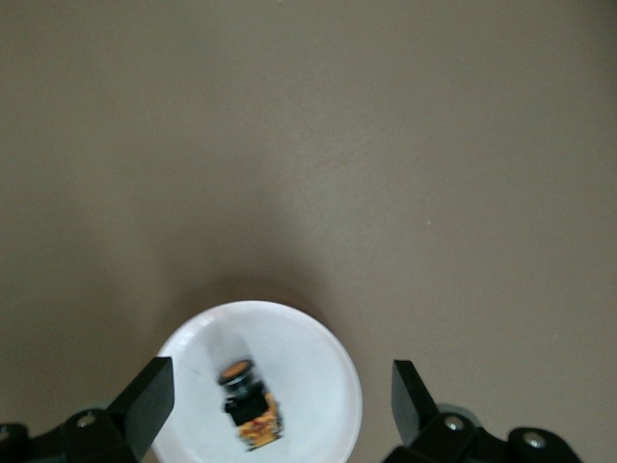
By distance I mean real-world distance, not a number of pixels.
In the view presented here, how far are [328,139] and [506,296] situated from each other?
0.720 ft

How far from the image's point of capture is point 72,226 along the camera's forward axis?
33.4 cm

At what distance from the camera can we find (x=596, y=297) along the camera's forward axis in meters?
0.346

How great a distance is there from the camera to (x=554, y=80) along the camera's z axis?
1.119 feet

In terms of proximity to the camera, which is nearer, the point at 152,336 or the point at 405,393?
the point at 405,393

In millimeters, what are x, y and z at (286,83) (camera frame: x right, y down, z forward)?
(-22, -135, 336)

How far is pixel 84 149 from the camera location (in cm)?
33.2

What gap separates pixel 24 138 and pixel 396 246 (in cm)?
34.9

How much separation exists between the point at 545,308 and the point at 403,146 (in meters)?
0.201

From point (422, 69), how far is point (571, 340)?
28.7 centimetres

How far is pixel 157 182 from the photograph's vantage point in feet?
1.098

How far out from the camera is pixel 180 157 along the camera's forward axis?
33.5cm

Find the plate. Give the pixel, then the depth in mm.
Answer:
(323, 387), 336 mm

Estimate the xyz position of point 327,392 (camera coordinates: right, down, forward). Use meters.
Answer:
(0.015, 0.143, 0.336)

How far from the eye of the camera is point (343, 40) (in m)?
0.336

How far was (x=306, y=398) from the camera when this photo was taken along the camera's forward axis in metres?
0.336
